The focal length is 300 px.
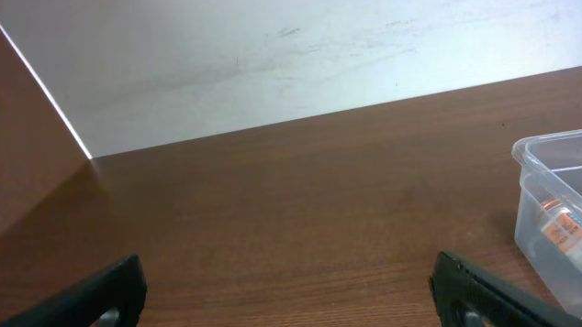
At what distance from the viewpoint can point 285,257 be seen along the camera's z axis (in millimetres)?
317

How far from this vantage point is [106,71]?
0.605m

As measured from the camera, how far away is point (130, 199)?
501mm

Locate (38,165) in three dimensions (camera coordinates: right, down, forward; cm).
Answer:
(-50.5, 0.4, 58.9)

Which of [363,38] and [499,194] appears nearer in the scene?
[499,194]

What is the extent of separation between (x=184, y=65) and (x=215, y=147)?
0.173 m

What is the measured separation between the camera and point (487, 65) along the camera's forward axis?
0.565m

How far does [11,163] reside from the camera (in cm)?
54.3

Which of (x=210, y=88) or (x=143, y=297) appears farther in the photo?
(x=210, y=88)

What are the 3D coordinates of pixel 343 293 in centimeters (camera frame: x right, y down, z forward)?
(4.7, 11.7, 26.7)

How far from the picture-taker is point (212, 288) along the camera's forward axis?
0.999 feet

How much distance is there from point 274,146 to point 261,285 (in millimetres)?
297

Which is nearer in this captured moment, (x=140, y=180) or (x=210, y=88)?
(x=140, y=180)

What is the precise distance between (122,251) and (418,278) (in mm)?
355

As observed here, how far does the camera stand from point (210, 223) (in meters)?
0.396

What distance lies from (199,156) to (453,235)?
457 millimetres

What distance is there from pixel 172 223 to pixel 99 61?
0.407 meters

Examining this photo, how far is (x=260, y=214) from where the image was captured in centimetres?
38.8

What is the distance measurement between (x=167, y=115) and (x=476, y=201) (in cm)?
59.0

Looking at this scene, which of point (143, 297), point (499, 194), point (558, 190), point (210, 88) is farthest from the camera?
point (210, 88)

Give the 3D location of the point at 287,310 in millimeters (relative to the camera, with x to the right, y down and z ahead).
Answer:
(-3, 132, 264)

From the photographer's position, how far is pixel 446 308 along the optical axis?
87 millimetres

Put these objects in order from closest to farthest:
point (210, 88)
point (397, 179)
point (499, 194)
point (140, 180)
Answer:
point (499, 194) < point (397, 179) < point (140, 180) < point (210, 88)
